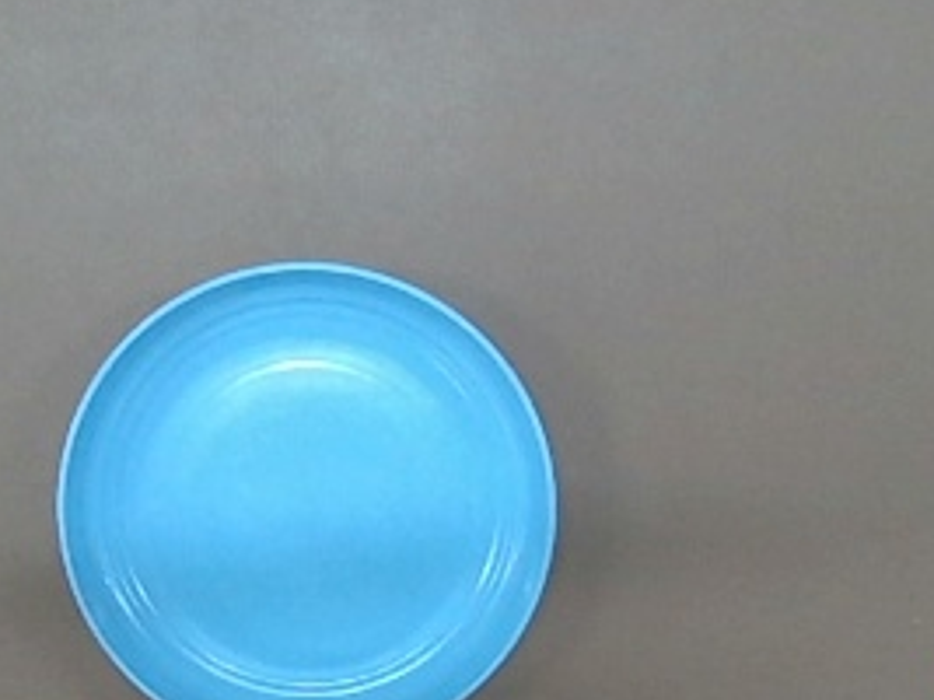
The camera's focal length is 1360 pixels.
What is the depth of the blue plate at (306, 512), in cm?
54.1
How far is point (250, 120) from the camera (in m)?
0.530
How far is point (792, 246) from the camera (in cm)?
54.6
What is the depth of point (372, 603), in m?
0.564
